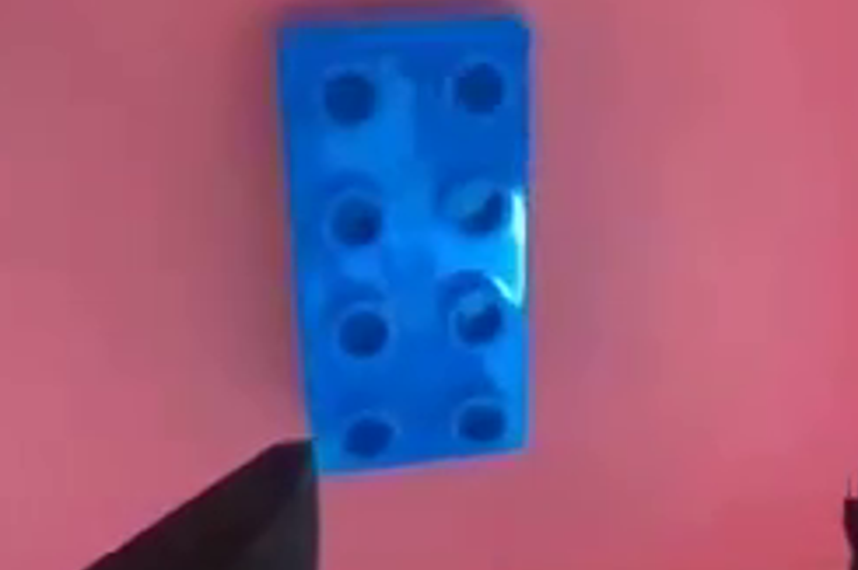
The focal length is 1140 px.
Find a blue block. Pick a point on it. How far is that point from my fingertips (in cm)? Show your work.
Where the fingertips would meet: pixel (571, 484), depth: about 10.9 cm
Blue block: pixel (404, 232), depth: about 15.8 cm
Ahead = object depth - fingertip depth = 15.8 - 10.9 = 4.9 cm
Right of the fingertips: about -1.8 cm
Down from the fingertips: about -2.7 cm
Distance = sqrt(ahead^2 + right^2 + down^2) = sqrt(4.9^2 + (-1.8)^2 + (-2.7)^2) = 5.9 cm
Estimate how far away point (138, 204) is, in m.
0.164
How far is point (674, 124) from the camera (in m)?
0.176
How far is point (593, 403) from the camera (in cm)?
19.3
